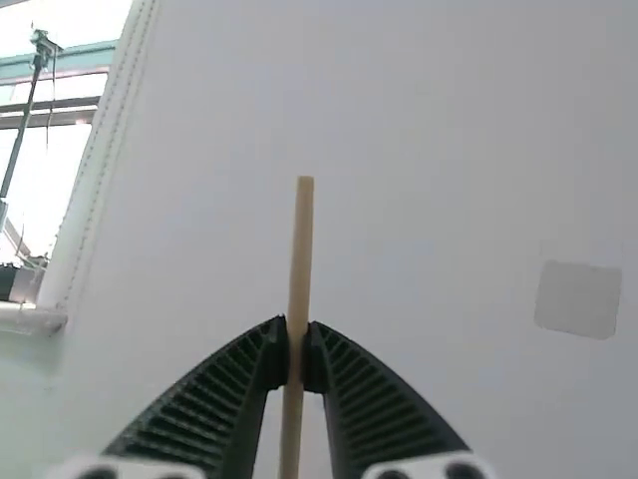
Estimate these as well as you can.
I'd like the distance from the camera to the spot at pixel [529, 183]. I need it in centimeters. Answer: roughly 43.4 centimeters
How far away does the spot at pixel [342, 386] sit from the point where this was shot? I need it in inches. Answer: roughly 3.9 inches
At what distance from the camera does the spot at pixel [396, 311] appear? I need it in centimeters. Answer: roughly 44.3 centimeters
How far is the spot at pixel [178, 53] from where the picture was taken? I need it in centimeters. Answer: roughly 67.2 centimeters
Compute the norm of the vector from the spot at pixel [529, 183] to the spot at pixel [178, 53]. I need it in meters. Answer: roughly 0.528 meters
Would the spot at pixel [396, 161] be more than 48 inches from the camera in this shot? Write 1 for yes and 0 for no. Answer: 0
